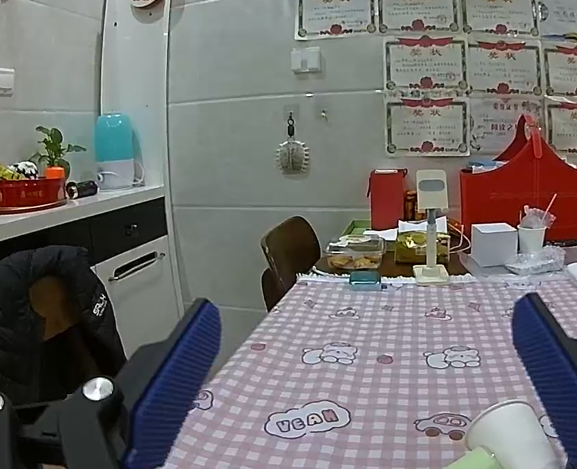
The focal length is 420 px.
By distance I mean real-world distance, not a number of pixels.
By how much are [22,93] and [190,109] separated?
65.5cm

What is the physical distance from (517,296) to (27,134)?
1.517 metres

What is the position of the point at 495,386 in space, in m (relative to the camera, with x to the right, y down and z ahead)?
(0.246, 0.197, 0.453)

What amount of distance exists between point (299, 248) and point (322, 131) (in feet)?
1.530

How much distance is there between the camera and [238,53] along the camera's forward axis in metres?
1.410

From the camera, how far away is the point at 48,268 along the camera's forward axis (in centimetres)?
88.6

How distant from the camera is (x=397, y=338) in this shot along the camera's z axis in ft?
2.035

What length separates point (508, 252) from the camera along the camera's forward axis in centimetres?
88.8

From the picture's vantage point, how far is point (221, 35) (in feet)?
4.643

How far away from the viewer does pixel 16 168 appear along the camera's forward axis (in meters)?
1.041

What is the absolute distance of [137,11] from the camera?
146.2 cm

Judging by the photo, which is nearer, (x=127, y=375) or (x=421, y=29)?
(x=127, y=375)

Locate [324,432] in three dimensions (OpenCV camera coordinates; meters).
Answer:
(0.031, 0.215, 0.420)

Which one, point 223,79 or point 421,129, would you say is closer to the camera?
point 421,129

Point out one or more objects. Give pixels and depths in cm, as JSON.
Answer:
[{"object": "tabletop", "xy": [361, 367], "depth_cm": 54.9}]

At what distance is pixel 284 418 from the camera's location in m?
0.452

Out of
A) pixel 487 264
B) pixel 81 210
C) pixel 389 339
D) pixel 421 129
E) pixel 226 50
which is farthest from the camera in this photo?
pixel 226 50

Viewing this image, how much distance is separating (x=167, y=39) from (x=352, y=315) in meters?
1.303
